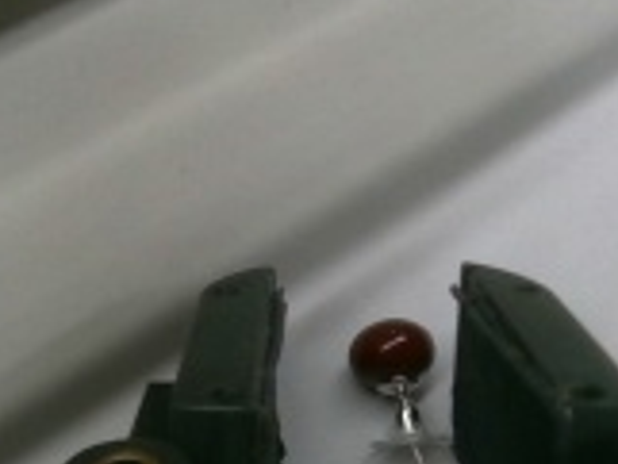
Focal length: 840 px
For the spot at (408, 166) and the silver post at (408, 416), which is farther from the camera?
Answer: The spot at (408, 166)
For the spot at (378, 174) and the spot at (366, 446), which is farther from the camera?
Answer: The spot at (378, 174)
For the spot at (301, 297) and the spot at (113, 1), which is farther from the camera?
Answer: The spot at (113, 1)
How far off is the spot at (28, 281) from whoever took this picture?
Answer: 12.0 cm
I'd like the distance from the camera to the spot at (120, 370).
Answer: 11.4 cm
